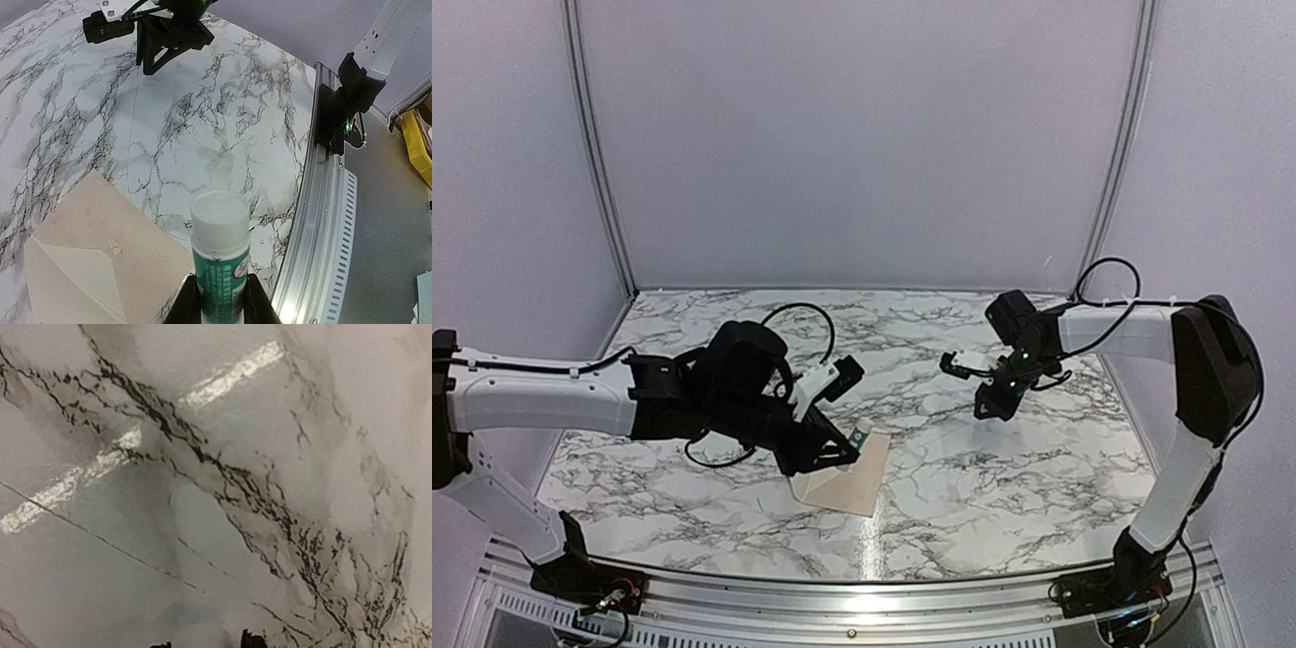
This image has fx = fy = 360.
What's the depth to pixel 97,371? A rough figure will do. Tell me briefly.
Depth: 0.11 m.

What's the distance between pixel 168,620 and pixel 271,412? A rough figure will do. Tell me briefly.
0.08 m

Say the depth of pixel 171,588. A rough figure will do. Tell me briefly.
Close to 0.12 m.

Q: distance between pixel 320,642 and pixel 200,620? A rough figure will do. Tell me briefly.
Looks like 0.05 m.

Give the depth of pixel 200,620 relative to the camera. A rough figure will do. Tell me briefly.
Around 0.12 m.

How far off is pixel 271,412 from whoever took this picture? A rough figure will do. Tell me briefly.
Depth: 0.12 m.

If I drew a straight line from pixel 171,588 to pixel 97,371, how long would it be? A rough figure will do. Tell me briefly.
Looks like 0.08 m.

